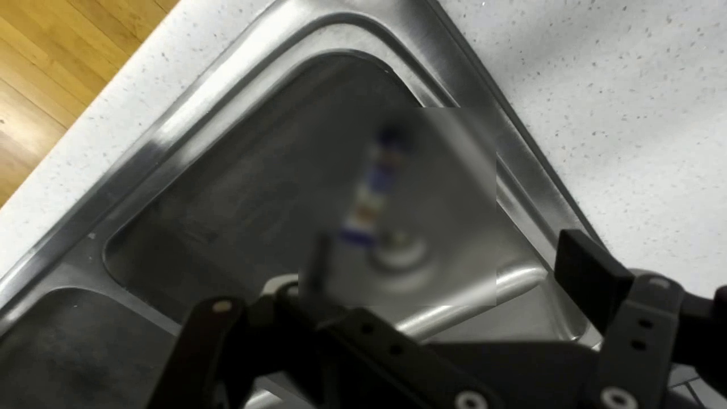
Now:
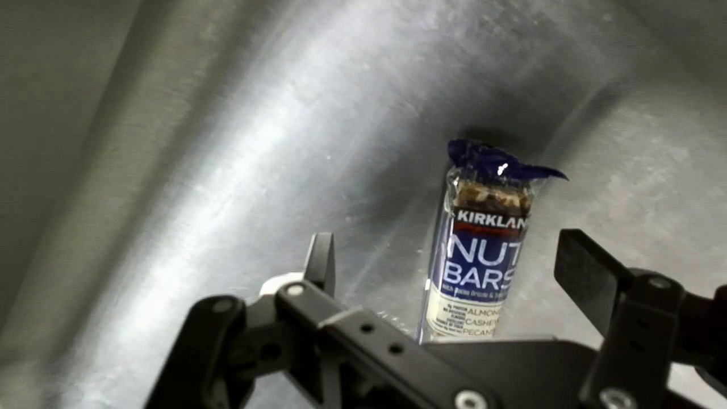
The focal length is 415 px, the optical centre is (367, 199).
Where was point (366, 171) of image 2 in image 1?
[345, 136]
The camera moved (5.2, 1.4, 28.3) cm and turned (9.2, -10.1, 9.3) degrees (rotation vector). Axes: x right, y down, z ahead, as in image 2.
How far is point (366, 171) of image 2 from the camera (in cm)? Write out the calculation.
In image 1: (345, 136)
Lens distortion: small
Corrected for the turn = (345, 136) rotated by (-9.2, 10.1, -9.3) degrees = (414, 201)
Disparity in x = 414 - 366 = 48 px
Pixels from centre = 414 - 367 = 47 px
Depth = (focal length × move right - pixels from centre × move ahead) / disparity = (415 × 5.2 - 47 × 28.3) / 48 = (2158 - 1330.1) / 48 = 827.9 / 48 = 17.2 cm
